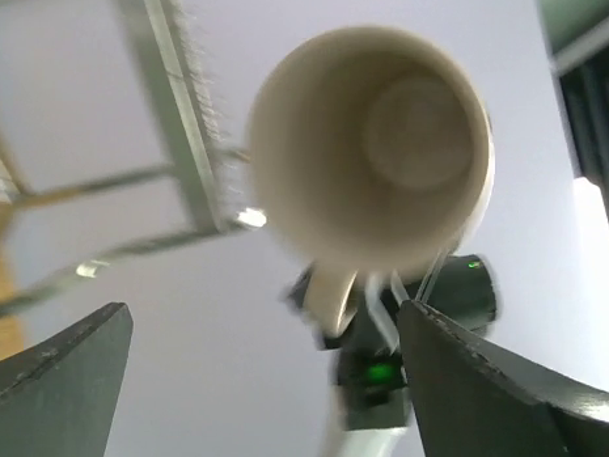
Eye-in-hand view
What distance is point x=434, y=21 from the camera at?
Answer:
approximately 871 mm
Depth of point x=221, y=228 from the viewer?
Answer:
approximately 535 mm
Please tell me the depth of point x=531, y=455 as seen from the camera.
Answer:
approximately 76 mm
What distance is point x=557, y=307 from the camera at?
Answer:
approximately 863 mm
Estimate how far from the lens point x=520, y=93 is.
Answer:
approximately 874 mm
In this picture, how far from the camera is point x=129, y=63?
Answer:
approximately 842 mm
